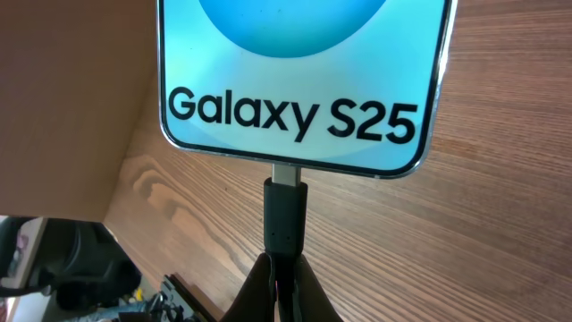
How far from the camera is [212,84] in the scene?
7.3 centimetres

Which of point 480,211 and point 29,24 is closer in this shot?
point 480,211

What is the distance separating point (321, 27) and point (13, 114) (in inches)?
33.20

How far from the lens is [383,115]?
64 mm

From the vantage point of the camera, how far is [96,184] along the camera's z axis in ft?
2.635

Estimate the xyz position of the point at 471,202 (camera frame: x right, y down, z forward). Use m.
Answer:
(0.187, 0.042, 0.285)

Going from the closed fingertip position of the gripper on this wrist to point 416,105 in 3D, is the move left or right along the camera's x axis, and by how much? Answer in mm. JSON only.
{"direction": "right", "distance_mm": 29}

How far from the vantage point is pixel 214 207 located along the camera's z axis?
526mm

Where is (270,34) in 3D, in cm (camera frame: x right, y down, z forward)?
(-0.3, -2.9, 6.7)

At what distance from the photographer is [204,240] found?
52.6 cm

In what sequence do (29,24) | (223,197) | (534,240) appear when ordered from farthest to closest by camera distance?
(29,24)
(223,197)
(534,240)

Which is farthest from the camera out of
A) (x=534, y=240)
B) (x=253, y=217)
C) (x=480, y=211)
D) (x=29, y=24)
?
(x=29, y=24)

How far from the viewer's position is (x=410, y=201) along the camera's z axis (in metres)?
0.320

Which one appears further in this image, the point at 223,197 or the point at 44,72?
the point at 44,72

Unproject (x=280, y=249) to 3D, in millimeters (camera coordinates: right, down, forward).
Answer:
(-1, 27, 87)

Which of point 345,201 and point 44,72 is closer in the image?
point 345,201

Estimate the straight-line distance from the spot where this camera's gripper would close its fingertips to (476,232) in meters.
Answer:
0.264

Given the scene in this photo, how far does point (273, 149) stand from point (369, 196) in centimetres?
30.2

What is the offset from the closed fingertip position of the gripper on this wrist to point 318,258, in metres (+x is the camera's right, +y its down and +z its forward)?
(0.046, 0.092, 0.280)

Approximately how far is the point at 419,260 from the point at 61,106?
0.818 m

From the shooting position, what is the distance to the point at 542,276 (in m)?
0.243

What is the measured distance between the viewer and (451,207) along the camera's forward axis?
295 millimetres

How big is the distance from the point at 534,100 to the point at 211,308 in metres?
0.511

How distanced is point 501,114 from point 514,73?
0.043 meters

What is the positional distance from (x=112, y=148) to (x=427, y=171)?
798 millimetres

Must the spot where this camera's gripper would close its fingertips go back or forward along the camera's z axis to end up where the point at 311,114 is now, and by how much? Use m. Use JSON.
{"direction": "back", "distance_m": 0.027}

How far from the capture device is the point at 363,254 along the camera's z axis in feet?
1.115
